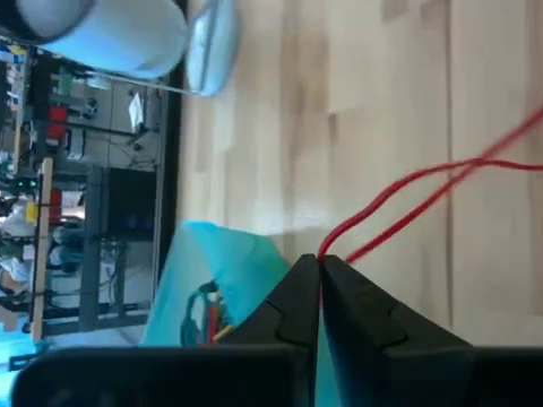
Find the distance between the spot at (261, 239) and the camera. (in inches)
~11.4 in
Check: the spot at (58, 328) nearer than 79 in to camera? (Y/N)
N
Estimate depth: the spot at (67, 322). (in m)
~2.814 m
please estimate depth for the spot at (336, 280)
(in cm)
~8.5 cm
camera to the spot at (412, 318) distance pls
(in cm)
~6.6 cm
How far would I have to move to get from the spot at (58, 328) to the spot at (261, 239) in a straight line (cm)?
~308.3 cm
